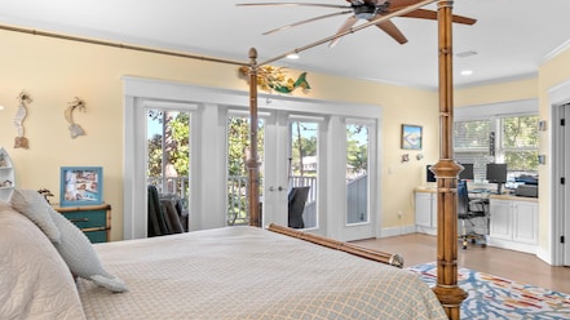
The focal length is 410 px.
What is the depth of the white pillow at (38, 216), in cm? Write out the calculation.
Edges: (12, 193), (60, 236)
True size: about 24.8 cm
Size in pixels = sqrt((60 - 12)^2 + (236 - 193)^2) = 64 px
Distance = focal length * true size / size in pixels = 410 * 24.8 / 64 = 158.9 cm
